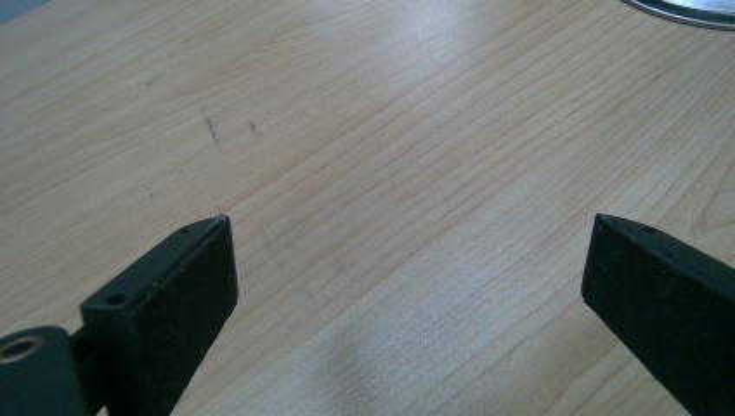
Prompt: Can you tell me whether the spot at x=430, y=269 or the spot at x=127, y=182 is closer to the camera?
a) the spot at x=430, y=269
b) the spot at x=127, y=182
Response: a

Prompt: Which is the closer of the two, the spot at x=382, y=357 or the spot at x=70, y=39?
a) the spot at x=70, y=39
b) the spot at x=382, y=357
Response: b

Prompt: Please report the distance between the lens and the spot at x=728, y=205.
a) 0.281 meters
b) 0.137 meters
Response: b

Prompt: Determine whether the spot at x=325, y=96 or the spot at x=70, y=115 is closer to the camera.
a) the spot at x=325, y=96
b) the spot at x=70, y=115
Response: a

